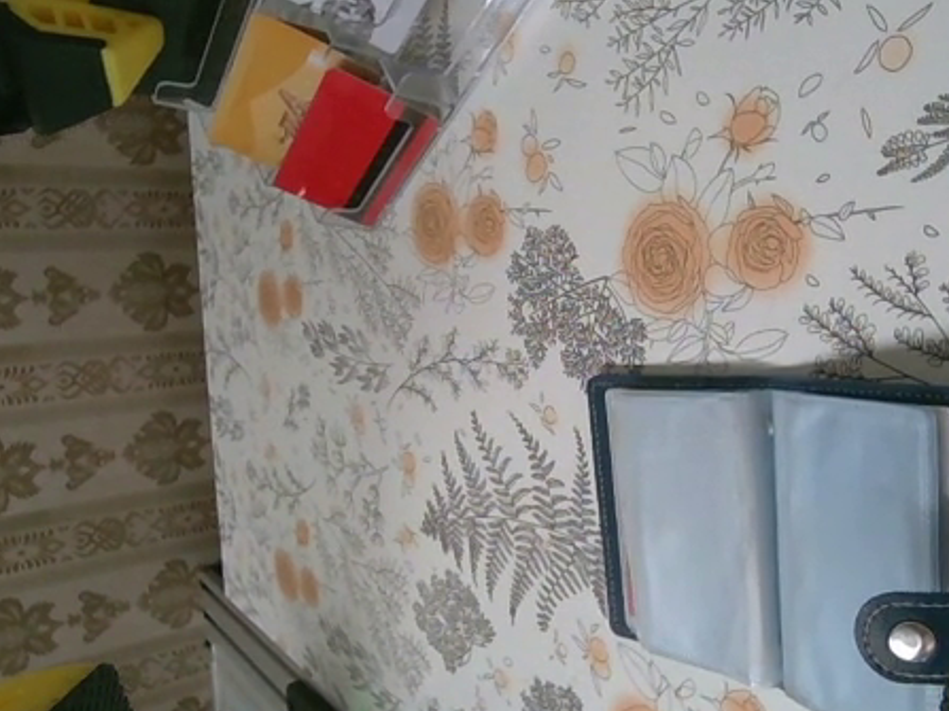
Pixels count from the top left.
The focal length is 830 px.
Increasing the gripper's distance from the shiny metal snap seen at (x=899, y=639) requires a lateral move to the left.
In image terms, the vertical direction the shiny metal snap seen at (x=899, y=639) must move to reach the matt card holder seen at (x=799, y=510) is up.
On the horizontal axis of the image, the gripper is positioned relative to the matt card holder seen at (x=799, y=510) on the left.
